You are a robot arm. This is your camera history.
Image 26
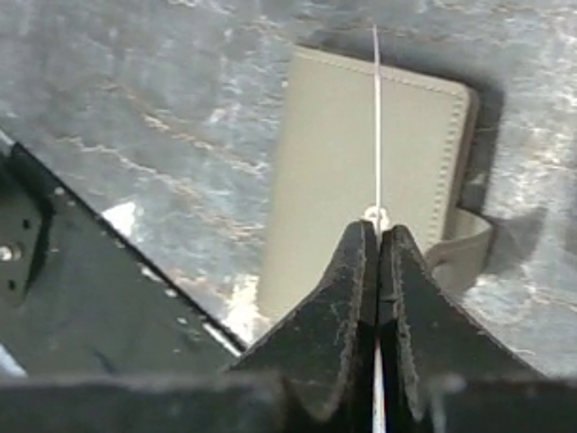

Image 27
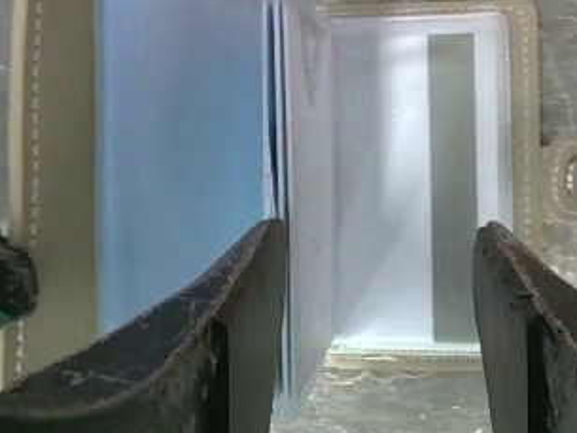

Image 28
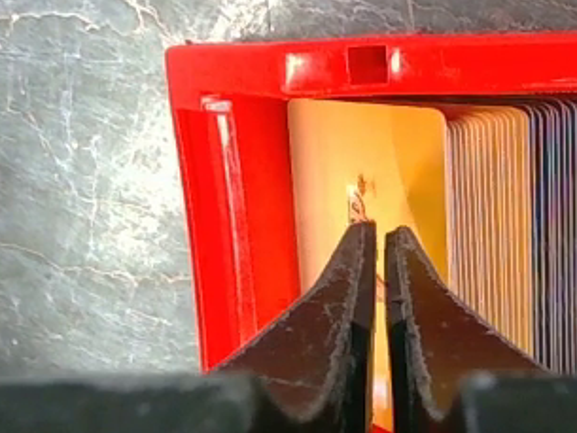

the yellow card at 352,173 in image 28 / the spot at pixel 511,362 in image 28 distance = 90 mm
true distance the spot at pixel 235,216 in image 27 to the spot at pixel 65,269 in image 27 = 38 mm
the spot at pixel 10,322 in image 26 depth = 456 mm
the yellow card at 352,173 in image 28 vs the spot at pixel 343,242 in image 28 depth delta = 33 mm
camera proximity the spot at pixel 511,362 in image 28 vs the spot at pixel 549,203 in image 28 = the spot at pixel 511,362 in image 28
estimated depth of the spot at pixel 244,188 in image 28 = 175 mm
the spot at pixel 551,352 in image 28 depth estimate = 150 mm
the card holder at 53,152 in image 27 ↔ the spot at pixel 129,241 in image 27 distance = 23 mm
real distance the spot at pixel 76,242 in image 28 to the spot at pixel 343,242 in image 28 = 130 mm
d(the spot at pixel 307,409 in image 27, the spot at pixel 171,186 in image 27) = 95 mm
